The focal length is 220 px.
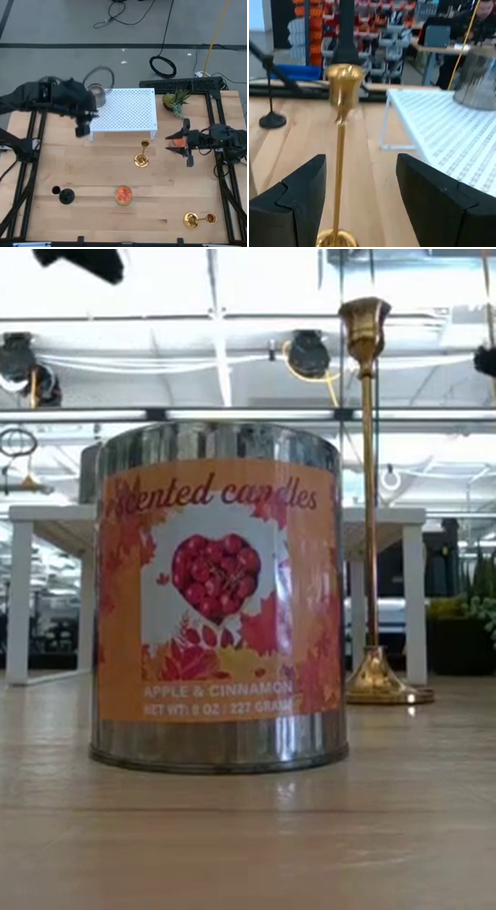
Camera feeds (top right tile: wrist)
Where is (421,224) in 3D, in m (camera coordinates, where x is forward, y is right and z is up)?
(0.084, 0.018, -0.037)

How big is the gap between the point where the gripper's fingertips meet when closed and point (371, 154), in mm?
372

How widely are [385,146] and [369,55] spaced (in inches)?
74.37

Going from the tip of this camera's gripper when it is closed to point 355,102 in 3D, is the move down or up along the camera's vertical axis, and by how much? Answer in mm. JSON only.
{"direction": "up", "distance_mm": 36}

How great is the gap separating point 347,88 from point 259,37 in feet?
16.98

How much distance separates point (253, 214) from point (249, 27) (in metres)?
5.68

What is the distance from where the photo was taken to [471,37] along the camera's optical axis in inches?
96.99

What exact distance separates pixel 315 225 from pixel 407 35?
2293 mm

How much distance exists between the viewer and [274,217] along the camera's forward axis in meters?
0.04

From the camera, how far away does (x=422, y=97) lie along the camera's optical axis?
16.71 inches

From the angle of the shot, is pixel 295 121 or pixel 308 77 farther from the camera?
pixel 308 77

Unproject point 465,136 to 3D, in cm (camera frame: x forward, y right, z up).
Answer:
(31.6, 12.2, -1.7)

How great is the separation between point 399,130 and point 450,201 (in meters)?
0.52

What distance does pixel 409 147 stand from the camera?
0.52 metres

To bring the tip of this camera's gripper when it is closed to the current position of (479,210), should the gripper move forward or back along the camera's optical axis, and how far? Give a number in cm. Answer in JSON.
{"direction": "back", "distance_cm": 4.9}

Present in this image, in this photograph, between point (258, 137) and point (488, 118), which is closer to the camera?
point (488, 118)

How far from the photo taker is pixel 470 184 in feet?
0.75

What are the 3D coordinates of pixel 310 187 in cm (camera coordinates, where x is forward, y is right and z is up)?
(7.0, -2.0, -2.1)

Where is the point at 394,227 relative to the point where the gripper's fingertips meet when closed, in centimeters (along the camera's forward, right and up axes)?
(22.0, 3.7, -13.4)

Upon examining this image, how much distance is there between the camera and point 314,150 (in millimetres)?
463

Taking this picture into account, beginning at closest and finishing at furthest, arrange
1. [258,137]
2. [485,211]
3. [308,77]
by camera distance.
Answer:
[485,211] < [258,137] < [308,77]

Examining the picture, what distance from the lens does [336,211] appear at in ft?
0.78

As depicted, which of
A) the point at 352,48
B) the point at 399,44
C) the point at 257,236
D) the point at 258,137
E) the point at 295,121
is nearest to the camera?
the point at 257,236

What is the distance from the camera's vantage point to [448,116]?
0.36 metres

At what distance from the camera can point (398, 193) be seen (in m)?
0.39

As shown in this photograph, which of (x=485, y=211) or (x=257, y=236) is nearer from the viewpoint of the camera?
(x=257, y=236)

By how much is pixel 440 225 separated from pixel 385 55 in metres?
2.28
